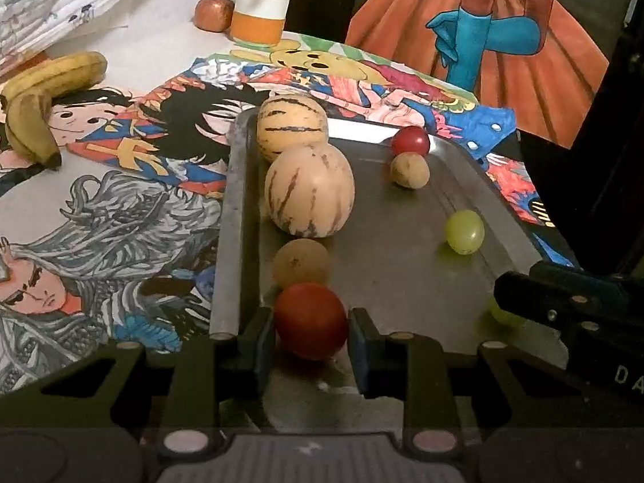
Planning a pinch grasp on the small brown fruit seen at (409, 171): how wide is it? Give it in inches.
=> 1.1
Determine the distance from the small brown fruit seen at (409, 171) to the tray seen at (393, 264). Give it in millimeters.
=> 91
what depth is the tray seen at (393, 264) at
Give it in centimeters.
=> 23.6
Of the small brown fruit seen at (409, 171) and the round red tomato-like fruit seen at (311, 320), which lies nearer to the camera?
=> round red tomato-like fruit
